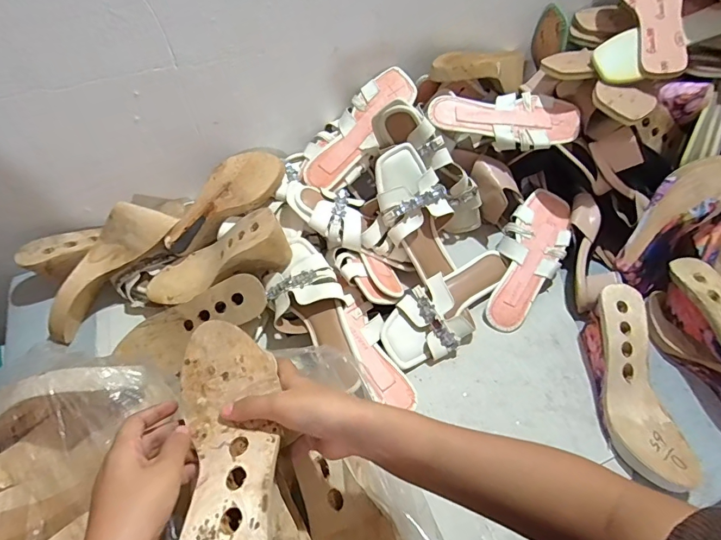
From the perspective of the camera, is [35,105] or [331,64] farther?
[331,64]

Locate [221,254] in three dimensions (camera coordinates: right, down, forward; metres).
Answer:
(-0.196, -0.022, 0.623)

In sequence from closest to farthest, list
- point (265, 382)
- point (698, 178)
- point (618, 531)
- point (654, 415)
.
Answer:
point (618, 531) < point (265, 382) < point (654, 415) < point (698, 178)

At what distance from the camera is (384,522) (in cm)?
39.1

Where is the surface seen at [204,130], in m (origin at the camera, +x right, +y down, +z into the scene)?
(-0.231, -0.209, 0.654)

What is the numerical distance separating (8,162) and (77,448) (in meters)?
0.429

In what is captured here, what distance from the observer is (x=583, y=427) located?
547 millimetres

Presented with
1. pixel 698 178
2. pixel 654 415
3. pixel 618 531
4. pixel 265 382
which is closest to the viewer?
pixel 618 531

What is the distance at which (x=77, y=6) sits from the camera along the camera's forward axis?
0.495 m

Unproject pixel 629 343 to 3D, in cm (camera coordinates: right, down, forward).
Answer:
(35.5, 9.7, 55.3)

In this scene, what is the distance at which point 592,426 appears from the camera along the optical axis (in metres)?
0.547

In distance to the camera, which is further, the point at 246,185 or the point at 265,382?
the point at 246,185

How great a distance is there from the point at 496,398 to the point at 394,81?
504 millimetres

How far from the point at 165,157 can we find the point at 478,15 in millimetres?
542

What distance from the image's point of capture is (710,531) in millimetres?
241

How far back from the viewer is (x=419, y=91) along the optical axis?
0.684 metres

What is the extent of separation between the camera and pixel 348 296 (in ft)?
2.076

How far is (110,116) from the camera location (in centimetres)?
59.5

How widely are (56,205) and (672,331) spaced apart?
3.023 feet

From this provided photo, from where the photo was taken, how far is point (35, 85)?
54.0cm

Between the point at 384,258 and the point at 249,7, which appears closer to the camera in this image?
the point at 249,7

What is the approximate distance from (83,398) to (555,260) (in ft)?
2.010

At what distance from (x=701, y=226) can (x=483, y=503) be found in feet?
1.775
